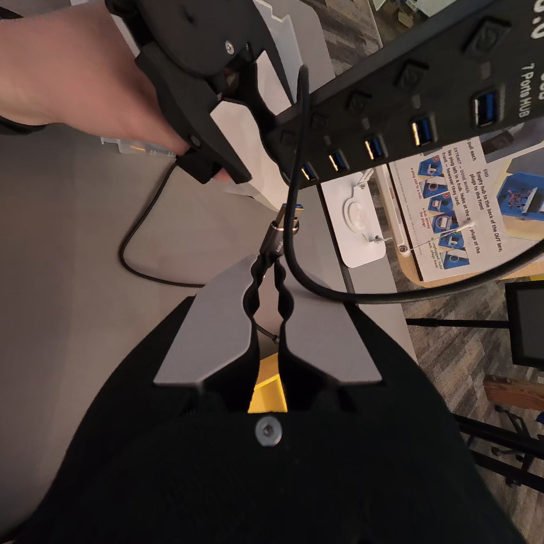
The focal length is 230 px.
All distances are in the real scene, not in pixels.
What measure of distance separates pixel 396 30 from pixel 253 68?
4040mm

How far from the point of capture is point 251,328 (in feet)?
0.267

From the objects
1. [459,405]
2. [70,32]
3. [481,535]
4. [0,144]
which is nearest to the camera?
[481,535]

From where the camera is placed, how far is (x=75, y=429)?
243 mm

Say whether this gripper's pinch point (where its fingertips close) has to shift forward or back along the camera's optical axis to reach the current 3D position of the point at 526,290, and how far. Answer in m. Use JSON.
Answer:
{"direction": "forward", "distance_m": 0.541}

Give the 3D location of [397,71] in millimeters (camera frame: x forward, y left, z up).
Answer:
(94, -52, 83)

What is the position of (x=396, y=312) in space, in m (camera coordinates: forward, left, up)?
(0.566, -0.308, -0.101)

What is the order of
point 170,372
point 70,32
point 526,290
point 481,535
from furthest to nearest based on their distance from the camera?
1. point 526,290
2. point 70,32
3. point 170,372
4. point 481,535

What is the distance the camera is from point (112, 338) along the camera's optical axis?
27.1cm

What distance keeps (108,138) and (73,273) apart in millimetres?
164

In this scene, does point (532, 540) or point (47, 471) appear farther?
point (532, 540)

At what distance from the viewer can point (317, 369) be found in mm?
67

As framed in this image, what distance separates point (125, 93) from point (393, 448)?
0.596ft

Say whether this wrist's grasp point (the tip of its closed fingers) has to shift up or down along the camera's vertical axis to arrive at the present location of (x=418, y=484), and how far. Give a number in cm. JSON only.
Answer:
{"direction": "down", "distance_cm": 4.6}

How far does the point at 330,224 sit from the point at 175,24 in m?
0.432

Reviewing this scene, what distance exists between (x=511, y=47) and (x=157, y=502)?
0.159 m

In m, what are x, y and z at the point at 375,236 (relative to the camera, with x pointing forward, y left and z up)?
(0.537, -0.244, 0.084)

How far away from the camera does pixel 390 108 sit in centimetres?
10.6

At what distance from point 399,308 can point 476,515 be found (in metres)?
0.610

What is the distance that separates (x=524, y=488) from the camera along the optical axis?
2415 mm

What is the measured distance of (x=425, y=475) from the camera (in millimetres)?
44

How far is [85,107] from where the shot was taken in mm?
122

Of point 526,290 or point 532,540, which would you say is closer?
point 526,290

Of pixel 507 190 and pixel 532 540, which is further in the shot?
pixel 532 540

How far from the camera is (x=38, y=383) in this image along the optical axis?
9.21 inches

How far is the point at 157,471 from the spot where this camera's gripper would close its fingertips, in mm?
113

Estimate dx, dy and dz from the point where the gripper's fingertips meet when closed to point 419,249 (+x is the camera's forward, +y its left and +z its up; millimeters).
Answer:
(220, -237, 30)
